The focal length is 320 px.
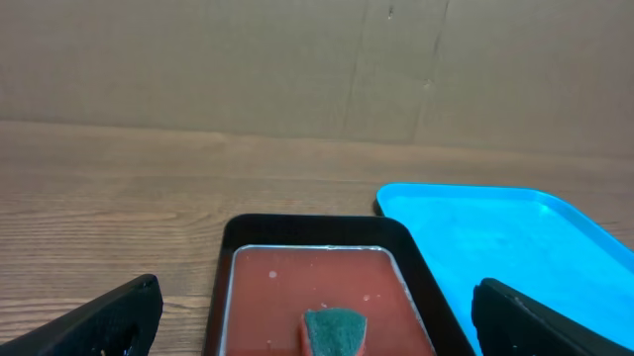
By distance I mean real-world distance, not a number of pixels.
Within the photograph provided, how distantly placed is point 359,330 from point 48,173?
44.1 cm

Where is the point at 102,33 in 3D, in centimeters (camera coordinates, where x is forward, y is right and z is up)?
(49.2, -33.4, 22.6)

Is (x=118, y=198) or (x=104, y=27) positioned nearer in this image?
(x=118, y=198)

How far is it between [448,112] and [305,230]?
44.2cm

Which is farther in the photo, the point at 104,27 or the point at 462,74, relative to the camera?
the point at 462,74

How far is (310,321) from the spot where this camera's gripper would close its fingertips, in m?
0.170

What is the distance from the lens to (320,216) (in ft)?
1.111

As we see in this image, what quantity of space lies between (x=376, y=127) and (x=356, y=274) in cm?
37.2

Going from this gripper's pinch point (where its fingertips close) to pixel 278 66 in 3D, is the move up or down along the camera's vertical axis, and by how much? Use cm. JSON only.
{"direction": "up", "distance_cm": 22.7}

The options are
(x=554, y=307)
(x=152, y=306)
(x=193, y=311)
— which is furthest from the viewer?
(x=554, y=307)

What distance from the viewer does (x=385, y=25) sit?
1.783 ft

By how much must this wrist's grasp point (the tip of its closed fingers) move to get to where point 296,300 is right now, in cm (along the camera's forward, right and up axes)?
(19.6, -1.9, -7.6)

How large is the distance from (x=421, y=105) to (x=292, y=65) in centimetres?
25.8

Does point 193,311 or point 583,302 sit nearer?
point 193,311

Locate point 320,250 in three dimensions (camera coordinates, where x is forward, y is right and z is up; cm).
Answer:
(34.8, 0.2, -7.8)

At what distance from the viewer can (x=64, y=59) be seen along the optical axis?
501 millimetres

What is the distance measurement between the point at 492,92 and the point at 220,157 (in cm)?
53.1

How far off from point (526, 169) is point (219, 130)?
58.8 cm

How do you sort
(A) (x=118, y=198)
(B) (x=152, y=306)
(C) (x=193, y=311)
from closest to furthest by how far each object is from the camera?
(B) (x=152, y=306), (C) (x=193, y=311), (A) (x=118, y=198)

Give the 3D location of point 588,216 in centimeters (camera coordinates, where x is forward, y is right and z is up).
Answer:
(48.8, 41.4, -5.7)

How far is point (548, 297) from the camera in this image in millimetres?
331

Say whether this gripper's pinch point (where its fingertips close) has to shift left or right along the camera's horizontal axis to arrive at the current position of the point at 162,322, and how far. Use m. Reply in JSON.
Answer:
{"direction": "left", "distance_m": 0.125}

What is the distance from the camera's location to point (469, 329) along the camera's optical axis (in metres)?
0.287

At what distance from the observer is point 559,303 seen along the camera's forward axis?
0.326 meters

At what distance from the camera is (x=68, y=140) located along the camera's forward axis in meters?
0.500

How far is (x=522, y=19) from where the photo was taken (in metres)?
0.569

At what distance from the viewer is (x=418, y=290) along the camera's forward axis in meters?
0.300
